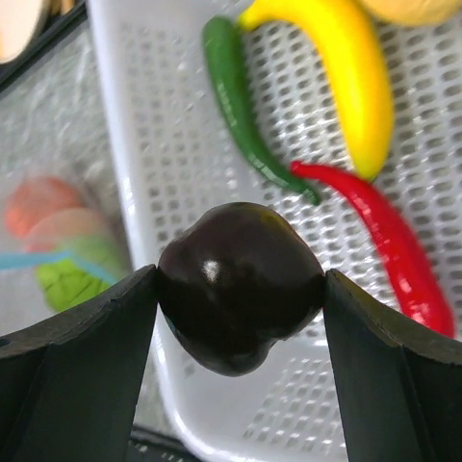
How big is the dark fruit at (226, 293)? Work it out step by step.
Physical span ~ 5.7 cm
Opposite edges: (177, 336), (296, 234)
Apparent span = sqrt((296 - 177)**2 + (336 - 234)**2) = 157 px
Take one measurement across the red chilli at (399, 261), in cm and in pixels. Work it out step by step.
Physical span ~ 13.3 cm
Opposite edges: (324, 166), (455, 331)
Apparent span = sqrt((455 - 324)**2 + (331 - 166)**2) = 211 px
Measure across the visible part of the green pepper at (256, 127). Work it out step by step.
Physical span ~ 13.8 cm
Opposite edges: (206, 24), (287, 189)
Apparent span = sqrt((287 - 206)**2 + (189 - 24)**2) = 184 px
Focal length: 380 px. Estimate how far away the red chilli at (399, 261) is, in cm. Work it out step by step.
Depth = focal length * physical span / apparent span = 380 * 13.3 / 211 = 24.0 cm
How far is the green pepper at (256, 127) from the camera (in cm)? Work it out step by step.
Depth = focal length * physical span / apparent span = 380 * 13.8 / 184 = 28.5 cm
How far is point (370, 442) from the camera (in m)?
0.087
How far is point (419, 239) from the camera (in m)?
0.249
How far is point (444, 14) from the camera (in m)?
0.196
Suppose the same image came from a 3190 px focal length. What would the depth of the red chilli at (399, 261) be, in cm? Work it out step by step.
Depth = focal length * physical span / apparent span = 3190 * 13.3 / 211 = 201.1 cm
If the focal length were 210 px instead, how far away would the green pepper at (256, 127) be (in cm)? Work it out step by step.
Depth = focal length * physical span / apparent span = 210 * 13.8 / 184 = 15.8 cm
